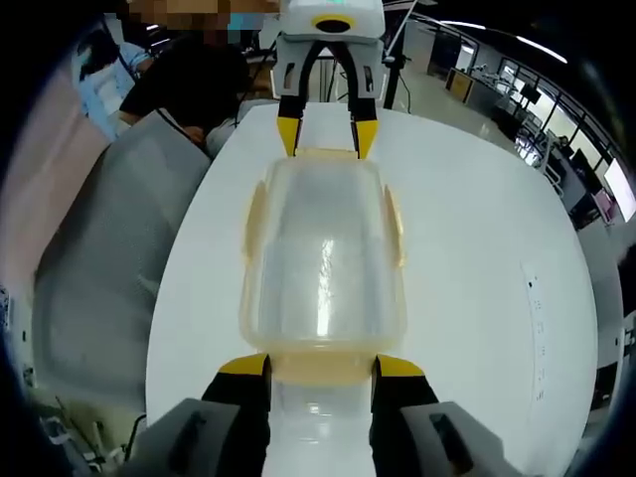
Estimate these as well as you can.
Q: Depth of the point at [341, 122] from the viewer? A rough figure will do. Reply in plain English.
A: The camera is 399 mm from the point at [341, 122].
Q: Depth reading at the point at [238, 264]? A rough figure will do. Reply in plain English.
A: Looks like 239 mm.
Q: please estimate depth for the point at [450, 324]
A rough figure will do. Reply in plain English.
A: Estimated at 209 mm.
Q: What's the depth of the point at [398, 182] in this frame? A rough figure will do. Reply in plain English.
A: 311 mm.
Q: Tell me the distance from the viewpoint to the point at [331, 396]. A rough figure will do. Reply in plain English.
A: 177 mm or so.
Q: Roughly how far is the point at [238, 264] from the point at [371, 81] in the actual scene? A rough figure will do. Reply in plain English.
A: I'd say 245 mm.
